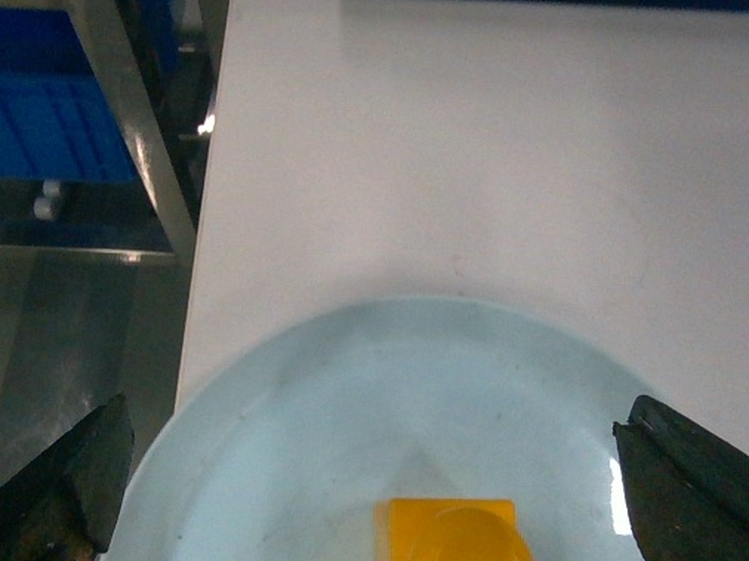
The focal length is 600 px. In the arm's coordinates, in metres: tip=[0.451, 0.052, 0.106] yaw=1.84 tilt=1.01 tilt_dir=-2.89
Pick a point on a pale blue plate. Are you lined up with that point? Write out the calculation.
Pale blue plate: at (424, 397)
Where the gripper would land if lowered straight down: (349, 501)
Gap right in the image ≈ 0.025 m
Gap up in the image ≈ 0.031 m
Image right, in the arm's axes = (cos(yaw), sin(yaw)) = (cos(1.84), sin(1.84)) = (-0.266, 0.964)
Image up, in the arm's axes = (-sin(yaw), cos(yaw)) = (-0.964, -0.266)
Move = gap right × image right + gap up × image up = 0.025 × (-0.266, 0.964) + 0.031 × (-0.964, -0.266) = (-0.037, 0.016) m
Goal = tip + move = (0.451, 0.052) + (-0.037, 0.016) = (0.414, 0.068) m
Length of the move = √((-0.037)² + 0.016²) = 0.040 m
Lined up (within 0.02 m)? 0.040 ≥ 0.02, so no
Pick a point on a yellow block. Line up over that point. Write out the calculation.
Yellow block: at (453, 560)
Where the gripper would land if lowered straight down: (349, 501)
Gap right in the image ≈ 0.018 m
Gap up in the image ≈ -0.020 m
Image right, in the arm's axes = (cos(yaw), sin(yaw)) = (cos(1.84), sin(1.84)) = (-0.266, 0.964)
Image up, in the arm's axes = (-sin(yaw), cos(yaw)) = (-0.964, -0.266)
Move = gap right × image right + gap up × image up = 0.018 × (-0.266, 0.964) + (-0.020) × (-0.964, -0.266) = (0.014, 0.023) m
Goal = tip + move = (0.451, 0.052) + (0.014, 0.023) = (0.465, 0.075) m
Length of the move = √(0.014² + 0.023²) = 0.027 m
Lined up before moving (within 0.02 m)? 0.027 ≥ 0.02, so no
